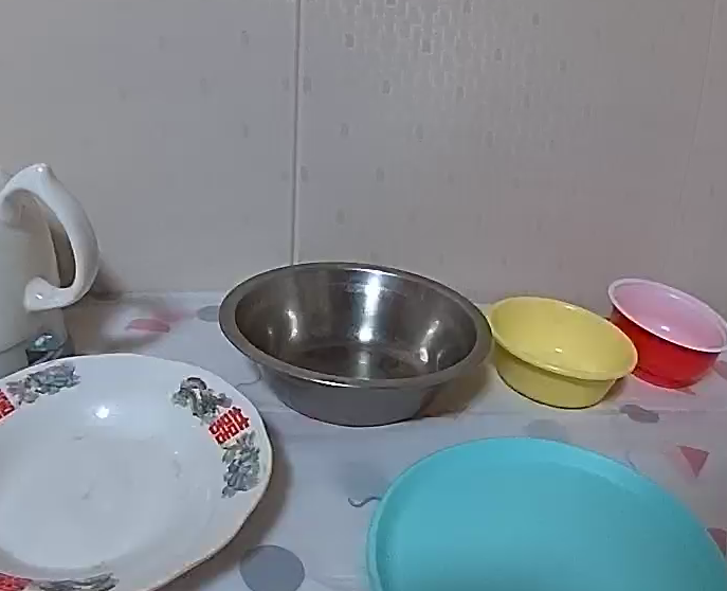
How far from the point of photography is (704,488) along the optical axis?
378 millimetres

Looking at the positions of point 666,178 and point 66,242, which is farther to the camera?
point 666,178

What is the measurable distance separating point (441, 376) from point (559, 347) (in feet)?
0.594

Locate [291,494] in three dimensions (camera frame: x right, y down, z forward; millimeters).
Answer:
(-38, 106, 336)

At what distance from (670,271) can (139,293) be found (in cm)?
53.6

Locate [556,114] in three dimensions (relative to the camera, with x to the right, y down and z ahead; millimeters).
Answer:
(174, -169, 560)

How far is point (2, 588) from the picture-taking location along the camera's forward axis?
0.219m

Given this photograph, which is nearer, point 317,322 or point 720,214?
point 317,322

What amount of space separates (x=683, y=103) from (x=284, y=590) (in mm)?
574

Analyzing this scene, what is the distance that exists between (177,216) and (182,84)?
112 millimetres

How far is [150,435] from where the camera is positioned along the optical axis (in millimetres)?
360

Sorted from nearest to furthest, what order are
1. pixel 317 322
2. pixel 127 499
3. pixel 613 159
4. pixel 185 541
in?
pixel 185 541 < pixel 127 499 < pixel 317 322 < pixel 613 159

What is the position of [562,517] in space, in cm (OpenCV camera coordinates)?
(11.4, 11.9, 33.9)

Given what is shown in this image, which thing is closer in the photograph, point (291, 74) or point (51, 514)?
point (51, 514)

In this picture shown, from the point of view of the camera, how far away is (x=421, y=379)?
0.364m

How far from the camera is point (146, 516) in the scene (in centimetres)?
30.6

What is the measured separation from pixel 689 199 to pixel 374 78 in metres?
0.350

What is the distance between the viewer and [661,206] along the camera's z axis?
61.9 cm

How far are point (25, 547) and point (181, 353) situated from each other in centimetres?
20.8

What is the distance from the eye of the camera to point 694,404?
481mm

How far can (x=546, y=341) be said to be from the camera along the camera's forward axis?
1.683 ft

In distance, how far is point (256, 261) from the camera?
55.8 centimetres

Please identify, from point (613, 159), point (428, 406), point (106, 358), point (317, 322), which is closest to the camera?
point (106, 358)
